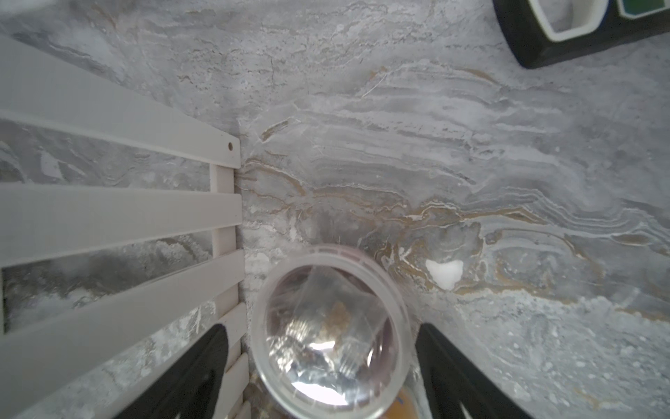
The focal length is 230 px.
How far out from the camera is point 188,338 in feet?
0.630

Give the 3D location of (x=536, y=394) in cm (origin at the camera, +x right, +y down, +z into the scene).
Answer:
(12.1, 10.1, 13.3)

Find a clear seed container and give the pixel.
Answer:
(332, 322)

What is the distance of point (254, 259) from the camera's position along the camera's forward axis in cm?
17.8

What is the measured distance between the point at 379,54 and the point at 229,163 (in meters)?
0.123

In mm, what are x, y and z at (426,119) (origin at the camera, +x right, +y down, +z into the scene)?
(65, -51, 150)

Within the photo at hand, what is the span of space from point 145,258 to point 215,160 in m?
0.119

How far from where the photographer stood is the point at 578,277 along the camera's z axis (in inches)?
5.26

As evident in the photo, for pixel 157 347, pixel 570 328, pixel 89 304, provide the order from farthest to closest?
pixel 157 347, pixel 570 328, pixel 89 304

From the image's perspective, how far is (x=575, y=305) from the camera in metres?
0.134

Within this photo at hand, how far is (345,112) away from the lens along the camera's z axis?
16.1cm

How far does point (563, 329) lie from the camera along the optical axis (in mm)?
135

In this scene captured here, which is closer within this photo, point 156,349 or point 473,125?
point 473,125

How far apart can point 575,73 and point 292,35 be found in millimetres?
176

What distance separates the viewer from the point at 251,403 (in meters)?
0.179

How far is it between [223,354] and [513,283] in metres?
0.162

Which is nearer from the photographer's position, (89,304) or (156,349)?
(89,304)

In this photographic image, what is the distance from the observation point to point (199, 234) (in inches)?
7.43
